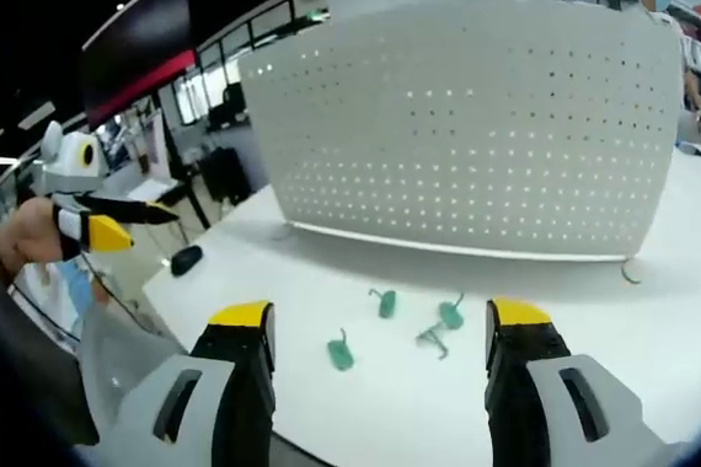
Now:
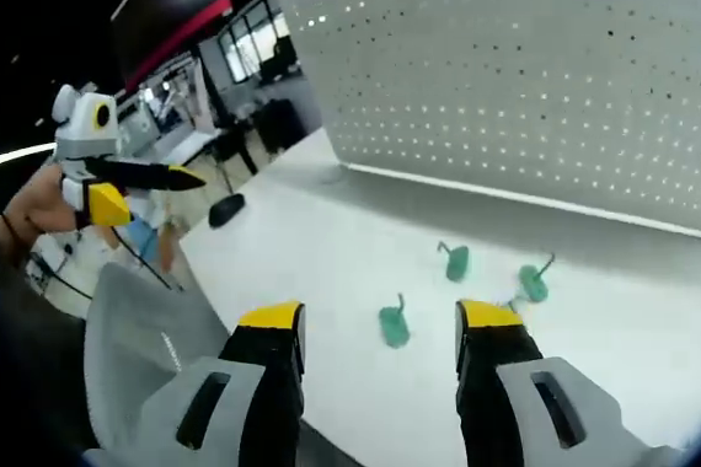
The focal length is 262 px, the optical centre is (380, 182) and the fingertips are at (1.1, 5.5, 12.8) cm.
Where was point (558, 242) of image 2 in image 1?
[473, 282]
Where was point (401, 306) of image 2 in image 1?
[344, 338]
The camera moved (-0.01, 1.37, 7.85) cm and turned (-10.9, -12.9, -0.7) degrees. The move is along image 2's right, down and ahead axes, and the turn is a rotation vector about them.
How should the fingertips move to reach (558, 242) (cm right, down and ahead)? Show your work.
In image 1: (473, 282)
Lens distortion: too large to triangulate
Estimated depth ~ 25.2 cm
Right of the camera ~ 21.3 cm
Down from the camera ~ 7.2 cm
From the fingertips = (right, down, depth) - fingertips = (21.3, 7.2, 25.2) - (1.1, 5.5, 12.8) = (20.2, 1.7, 12.4) cm
Would closing now pinch that exact spot? no
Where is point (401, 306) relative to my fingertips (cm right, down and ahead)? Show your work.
In image 1: (344, 338)
Lens distortion: too large to triangulate
Estimated depth ~ 25.2 cm
Right of the camera ~ 2.3 cm
Down from the camera ~ 13.1 cm
From the fingertips = (right, down, depth) - fingertips = (2.3, 13.1, 25.2) - (1.1, 5.5, 12.8) = (1.2, 7.6, 12.4) cm
Would closing now pinch that exact spot? no
